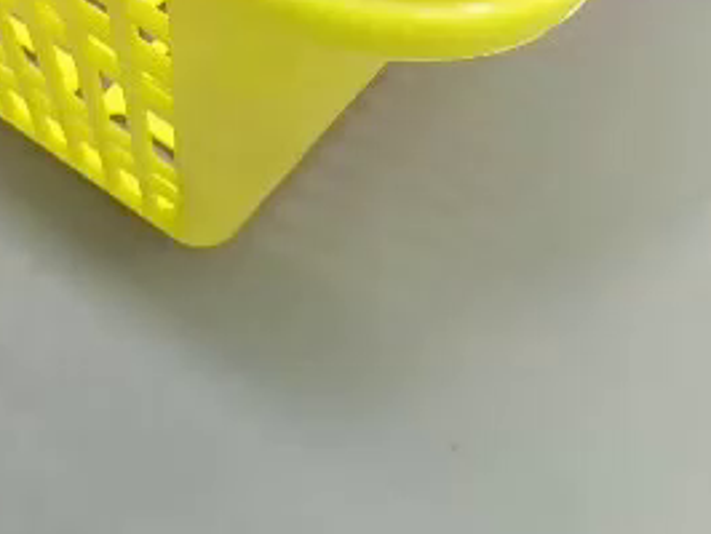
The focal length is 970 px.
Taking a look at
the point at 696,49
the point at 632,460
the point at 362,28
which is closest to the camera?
the point at 362,28

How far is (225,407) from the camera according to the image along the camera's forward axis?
255 millimetres

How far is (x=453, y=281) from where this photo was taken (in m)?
0.283

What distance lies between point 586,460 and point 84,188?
0.537ft

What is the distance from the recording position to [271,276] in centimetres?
27.0

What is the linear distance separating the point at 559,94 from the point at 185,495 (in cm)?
17.5

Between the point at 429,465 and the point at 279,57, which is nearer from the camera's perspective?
the point at 279,57

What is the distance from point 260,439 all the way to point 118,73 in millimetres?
120

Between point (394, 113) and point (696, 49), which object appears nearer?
point (394, 113)

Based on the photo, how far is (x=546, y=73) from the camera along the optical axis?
1.034ft

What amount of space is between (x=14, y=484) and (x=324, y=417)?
85mm

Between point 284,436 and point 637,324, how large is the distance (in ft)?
0.380

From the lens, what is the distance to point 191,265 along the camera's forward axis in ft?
0.873

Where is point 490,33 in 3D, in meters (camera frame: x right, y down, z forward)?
(0.013, -0.022, 0.090)

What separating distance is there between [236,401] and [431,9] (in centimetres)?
18.3

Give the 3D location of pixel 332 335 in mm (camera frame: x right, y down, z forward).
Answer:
(-6, 19, 269)

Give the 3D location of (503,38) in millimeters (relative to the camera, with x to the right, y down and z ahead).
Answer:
(14, -22, 92)

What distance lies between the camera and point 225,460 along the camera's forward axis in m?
0.251

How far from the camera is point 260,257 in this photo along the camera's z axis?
0.272m

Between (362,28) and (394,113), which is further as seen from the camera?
(394,113)

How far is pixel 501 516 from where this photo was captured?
0.263 m

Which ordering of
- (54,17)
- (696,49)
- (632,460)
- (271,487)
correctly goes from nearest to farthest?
1. (54,17)
2. (271,487)
3. (632,460)
4. (696,49)

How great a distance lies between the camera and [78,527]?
0.236m
